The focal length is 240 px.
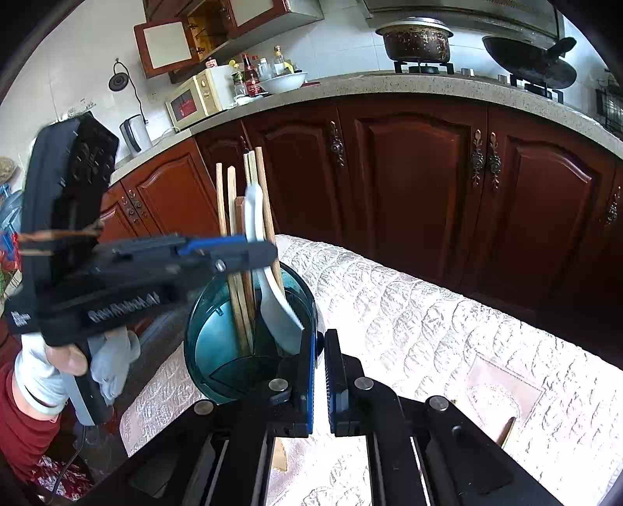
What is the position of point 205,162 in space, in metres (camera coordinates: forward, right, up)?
(1.023, -0.545, 0.575)

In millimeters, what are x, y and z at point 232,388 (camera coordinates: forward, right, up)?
(171, -66, -90)

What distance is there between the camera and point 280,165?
0.806m

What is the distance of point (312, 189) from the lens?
32.02 inches

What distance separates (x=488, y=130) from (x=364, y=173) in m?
0.386

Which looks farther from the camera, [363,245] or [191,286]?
[363,245]

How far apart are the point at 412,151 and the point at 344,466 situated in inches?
25.86

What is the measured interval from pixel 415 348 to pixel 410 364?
1.8cm

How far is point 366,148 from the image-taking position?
59.2 cm

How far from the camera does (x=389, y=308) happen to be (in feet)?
0.856

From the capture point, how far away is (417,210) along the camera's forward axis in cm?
64.1

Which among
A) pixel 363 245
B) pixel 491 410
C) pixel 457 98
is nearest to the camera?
pixel 491 410

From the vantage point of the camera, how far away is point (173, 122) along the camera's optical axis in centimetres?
113.9

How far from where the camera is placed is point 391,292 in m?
0.263

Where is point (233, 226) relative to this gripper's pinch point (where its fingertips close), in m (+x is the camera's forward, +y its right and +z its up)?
(0.060, -0.068, 0.078)

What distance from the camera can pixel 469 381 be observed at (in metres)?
0.198

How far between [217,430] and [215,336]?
0.530 feet

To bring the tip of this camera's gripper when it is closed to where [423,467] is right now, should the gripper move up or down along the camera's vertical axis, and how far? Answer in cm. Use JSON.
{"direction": "down", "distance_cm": 2.2}

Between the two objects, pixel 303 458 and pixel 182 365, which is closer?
pixel 303 458

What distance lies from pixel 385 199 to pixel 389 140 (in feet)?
0.619

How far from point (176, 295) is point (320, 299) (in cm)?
22.2

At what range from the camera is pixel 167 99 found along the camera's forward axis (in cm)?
100.4

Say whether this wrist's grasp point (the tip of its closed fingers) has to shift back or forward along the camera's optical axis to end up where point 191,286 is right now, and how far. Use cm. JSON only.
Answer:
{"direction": "back", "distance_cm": 3.0}

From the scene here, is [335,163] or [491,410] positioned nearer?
[491,410]

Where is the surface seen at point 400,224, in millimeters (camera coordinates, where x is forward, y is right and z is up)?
(713, 272, 164)

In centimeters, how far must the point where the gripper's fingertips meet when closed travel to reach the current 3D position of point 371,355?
15.6

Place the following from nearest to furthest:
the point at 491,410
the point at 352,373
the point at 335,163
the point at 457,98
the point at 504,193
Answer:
the point at 352,373
the point at 491,410
the point at 457,98
the point at 504,193
the point at 335,163
